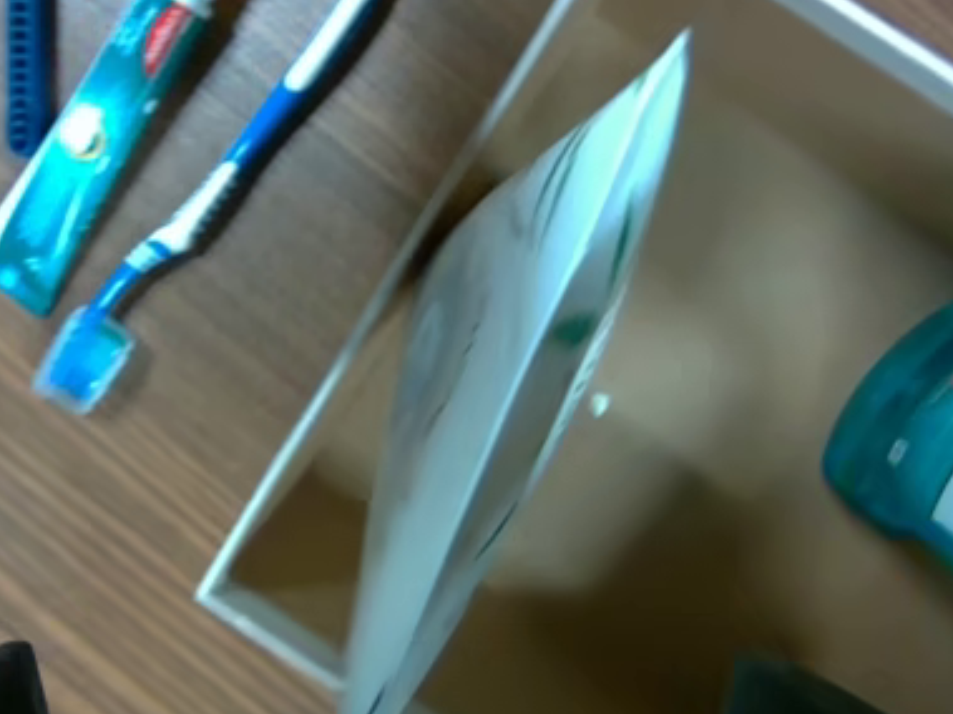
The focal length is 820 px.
Is the toothbrush seen at (91, 350) past the 6 in mark from the gripper's fingertips when measured in a straight line?
A) Yes
B) No
A

Judging by the camera view, is the green tube seen at (23, 250) farther away than 20 in from the gripper's fingertips, straight-line?
A) Yes
B) No
B

